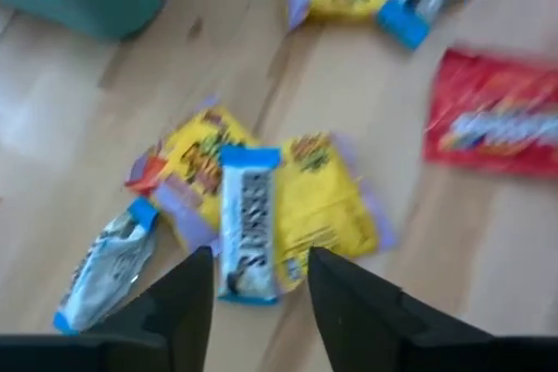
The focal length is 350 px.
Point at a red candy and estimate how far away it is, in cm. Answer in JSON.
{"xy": [508, 112], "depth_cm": 19.8}
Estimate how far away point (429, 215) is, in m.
0.20
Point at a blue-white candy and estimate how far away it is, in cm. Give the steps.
Position in the image: (246, 237)
Edges: (248, 303), (251, 148)
Apparent size = √((251 - 248)² + (303 - 148)²) = 155 px
True size ≈ 8.4 cm
Distance from the camera = focal length · true size / apparent size = 350 · 8.4 / 155 = 19.0 cm
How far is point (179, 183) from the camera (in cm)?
20.4
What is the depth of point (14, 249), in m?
0.23
